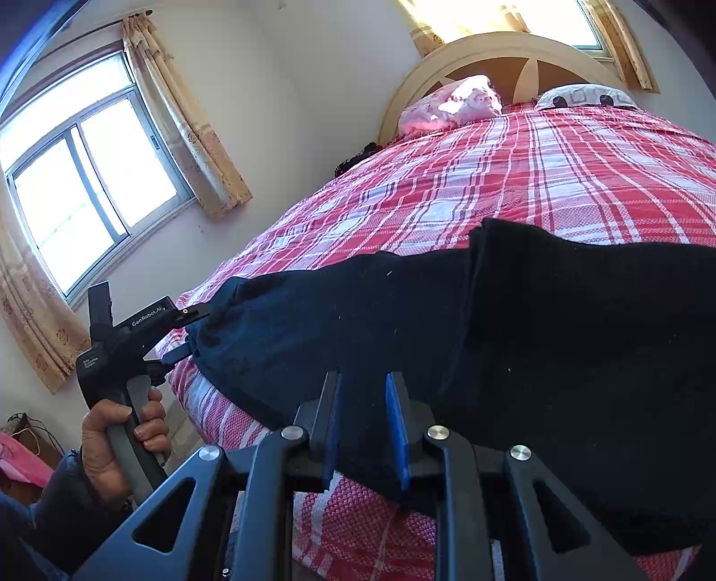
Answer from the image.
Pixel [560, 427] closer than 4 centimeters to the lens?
Nope
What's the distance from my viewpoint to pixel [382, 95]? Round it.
Looks like 147 centimeters.
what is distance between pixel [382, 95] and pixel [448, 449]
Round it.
Around 206 centimeters.
